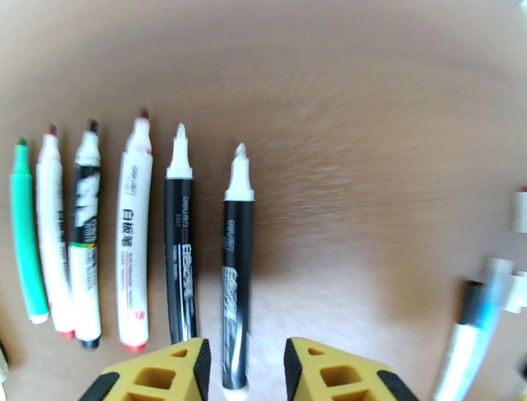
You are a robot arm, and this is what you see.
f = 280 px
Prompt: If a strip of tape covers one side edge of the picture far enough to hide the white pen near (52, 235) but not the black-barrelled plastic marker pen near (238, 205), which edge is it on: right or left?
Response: Left

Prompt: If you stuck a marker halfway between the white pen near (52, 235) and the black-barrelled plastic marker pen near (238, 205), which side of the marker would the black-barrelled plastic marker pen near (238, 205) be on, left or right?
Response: Right

